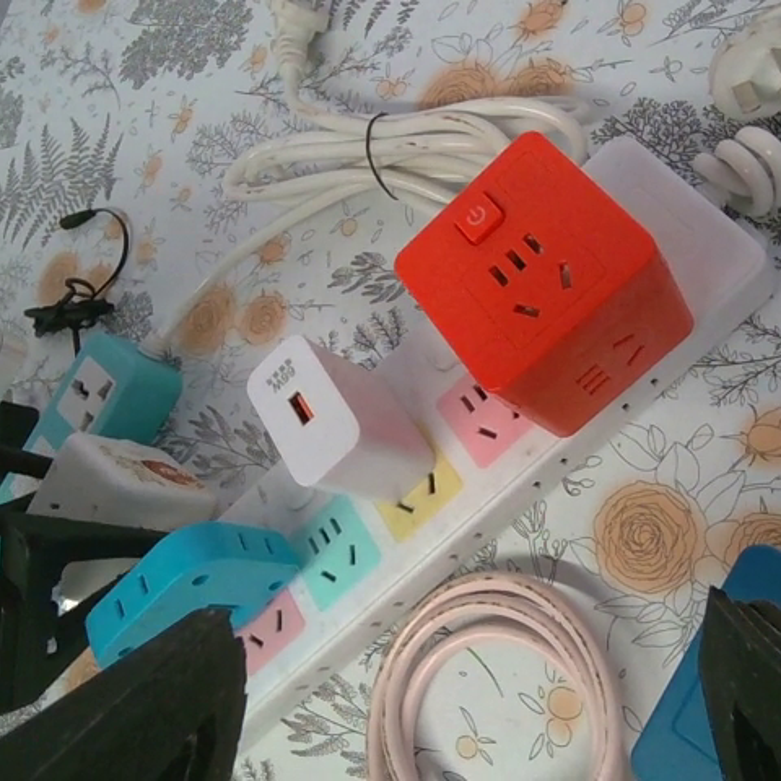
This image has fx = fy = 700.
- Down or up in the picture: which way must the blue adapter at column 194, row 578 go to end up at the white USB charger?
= up
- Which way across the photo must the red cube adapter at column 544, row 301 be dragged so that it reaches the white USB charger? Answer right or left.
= left
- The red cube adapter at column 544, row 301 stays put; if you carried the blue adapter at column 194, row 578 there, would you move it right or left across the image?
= right
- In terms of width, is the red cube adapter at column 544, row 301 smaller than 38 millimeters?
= No.
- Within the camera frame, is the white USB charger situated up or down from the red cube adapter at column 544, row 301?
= down
